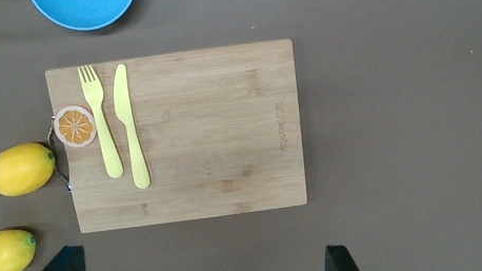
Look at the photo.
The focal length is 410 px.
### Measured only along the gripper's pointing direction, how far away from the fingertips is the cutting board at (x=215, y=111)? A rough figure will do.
392 mm

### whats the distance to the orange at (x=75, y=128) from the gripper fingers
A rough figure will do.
434 mm

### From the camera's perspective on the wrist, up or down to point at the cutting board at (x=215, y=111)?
up

